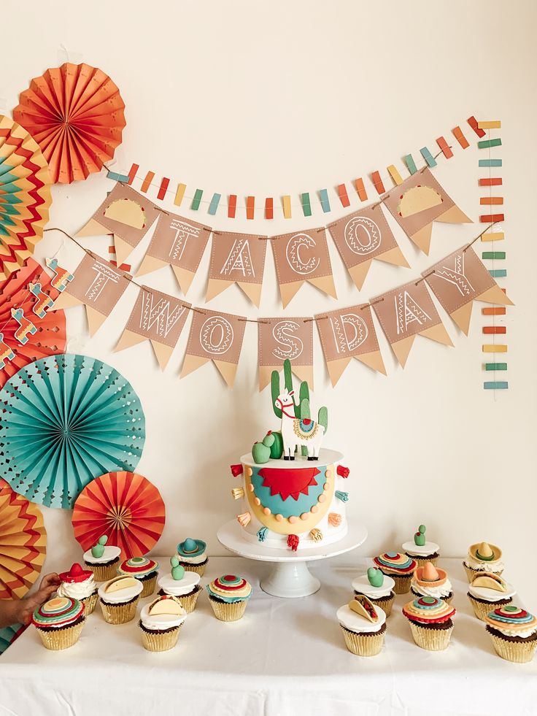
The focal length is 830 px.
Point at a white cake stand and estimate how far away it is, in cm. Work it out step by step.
Pixel: (288, 562)
Edges: (218, 540), (358, 546)
Apparent size = sqrt((358 - 218)^2 + (546 - 540)^2) = 140 px
Real size: about 21.9 cm
Distance = focal length * real size / apparent size = 830 * 21.9 / 140 = 129.8 cm
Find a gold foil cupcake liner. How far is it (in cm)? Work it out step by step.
Pixel: (60, 636)
Edges: (41, 641), (81, 631)
Apparent size = sqrt((81 - 41)^2 + (641 - 631)^2) = 41 px
Real size: about 5.6 cm
Distance = focal length * real size / apparent size = 830 * 5.6 / 41 = 113.4 cm
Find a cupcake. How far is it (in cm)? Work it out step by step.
Pixel: (362, 626)
Edges: (354, 596), (370, 655)
Apparent size = sqrt((370 - 354)^2 + (655 - 596)^2) = 61 px
Real size: about 8.3 cm
Distance = focal length * real size / apparent size = 830 * 8.3 / 61 = 112.9 cm
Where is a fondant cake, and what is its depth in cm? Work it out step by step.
Pixel: (291, 479)
Edges: (288, 362), (291, 549)
Apparent size = sqrt((291 - 288)^2 + (549 - 362)^2) = 187 px
Real size: about 28.4 cm
Distance = focal length * real size / apparent size = 830 * 28.4 / 187 = 126.1 cm
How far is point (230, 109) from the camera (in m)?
1.47
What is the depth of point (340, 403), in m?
1.45
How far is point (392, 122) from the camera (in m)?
1.45
